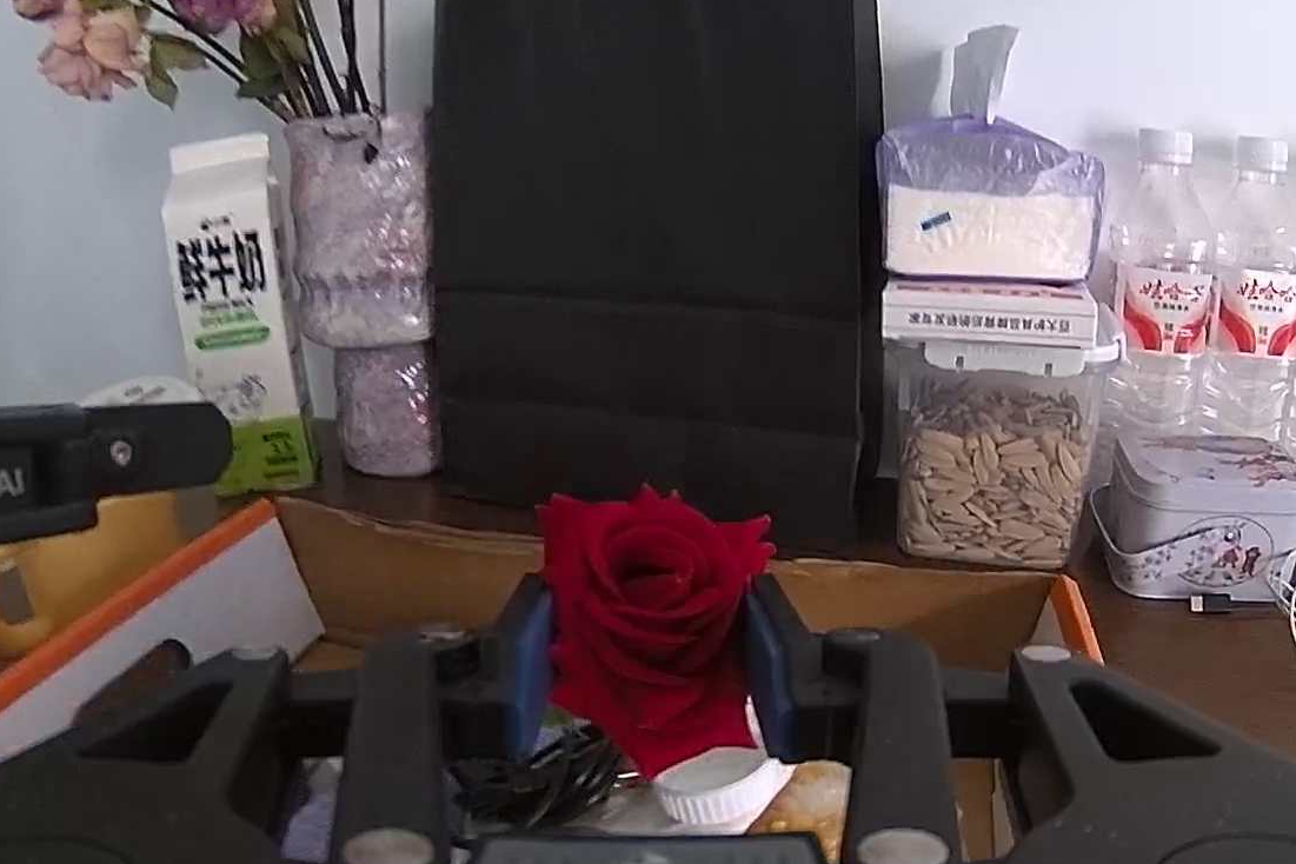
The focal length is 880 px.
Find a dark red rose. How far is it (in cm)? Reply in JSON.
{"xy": [650, 583], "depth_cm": 13.7}
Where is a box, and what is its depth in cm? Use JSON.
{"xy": [304, 578], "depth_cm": 37.2}
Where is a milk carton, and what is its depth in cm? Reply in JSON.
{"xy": [225, 195], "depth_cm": 49.5}
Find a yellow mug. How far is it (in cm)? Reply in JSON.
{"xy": [68, 572], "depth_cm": 34.2}
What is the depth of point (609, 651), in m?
0.131
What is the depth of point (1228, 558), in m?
0.358
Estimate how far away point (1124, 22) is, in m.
0.421
